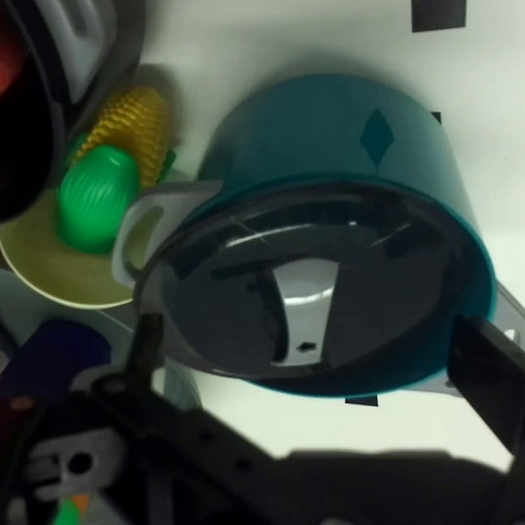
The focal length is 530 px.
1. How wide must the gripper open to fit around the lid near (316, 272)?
Probably around 10.8 cm.
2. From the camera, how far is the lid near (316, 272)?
The lid near (316, 272) sits about 16.1 cm away.
